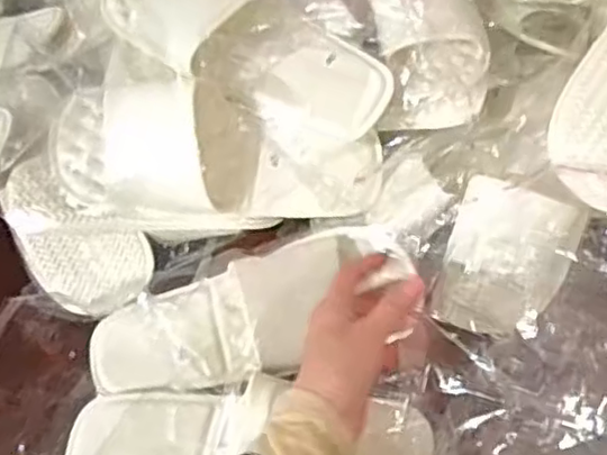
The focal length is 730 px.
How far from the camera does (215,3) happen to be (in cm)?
60.3

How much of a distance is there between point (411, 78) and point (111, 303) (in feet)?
1.058

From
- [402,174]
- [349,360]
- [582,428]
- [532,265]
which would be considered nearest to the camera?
[349,360]

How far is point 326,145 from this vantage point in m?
0.611

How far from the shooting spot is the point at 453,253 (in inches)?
23.38

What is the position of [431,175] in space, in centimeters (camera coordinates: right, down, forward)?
(11.0, -4.4, 61.4)

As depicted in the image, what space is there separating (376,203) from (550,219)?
5.87 inches

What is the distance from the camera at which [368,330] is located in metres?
0.471

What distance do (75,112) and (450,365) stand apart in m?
0.375

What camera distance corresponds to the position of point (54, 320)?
64.6cm

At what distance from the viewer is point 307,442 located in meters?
0.422

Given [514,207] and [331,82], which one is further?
[331,82]

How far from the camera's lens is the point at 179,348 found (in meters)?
0.616

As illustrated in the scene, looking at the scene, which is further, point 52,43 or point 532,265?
point 52,43

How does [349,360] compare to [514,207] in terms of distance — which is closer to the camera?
[349,360]

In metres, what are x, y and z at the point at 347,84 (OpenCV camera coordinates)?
(0.040, -0.120, 0.619)

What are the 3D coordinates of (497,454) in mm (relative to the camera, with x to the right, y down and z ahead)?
(142, 165, 518)

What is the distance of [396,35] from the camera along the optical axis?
62.9cm

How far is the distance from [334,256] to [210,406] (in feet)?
0.497

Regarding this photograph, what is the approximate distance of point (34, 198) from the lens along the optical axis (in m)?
0.668

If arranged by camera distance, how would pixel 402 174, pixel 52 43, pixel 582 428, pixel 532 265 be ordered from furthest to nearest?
pixel 52 43, pixel 402 174, pixel 532 265, pixel 582 428

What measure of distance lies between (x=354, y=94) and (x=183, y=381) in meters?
0.271

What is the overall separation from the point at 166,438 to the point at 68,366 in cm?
13.1
